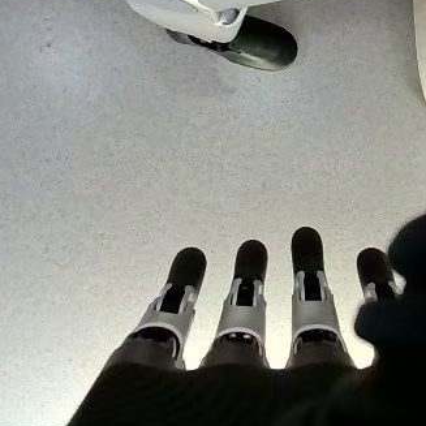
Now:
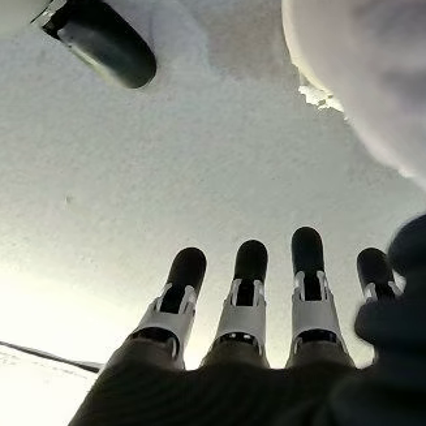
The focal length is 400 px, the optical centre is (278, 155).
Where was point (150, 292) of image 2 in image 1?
hidden
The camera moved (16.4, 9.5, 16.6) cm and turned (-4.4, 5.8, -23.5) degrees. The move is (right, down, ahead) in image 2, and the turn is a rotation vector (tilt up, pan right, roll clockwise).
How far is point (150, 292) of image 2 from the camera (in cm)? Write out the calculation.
Match in image 1: hidden, so can't triangulate
Depth: about 55.7 cm
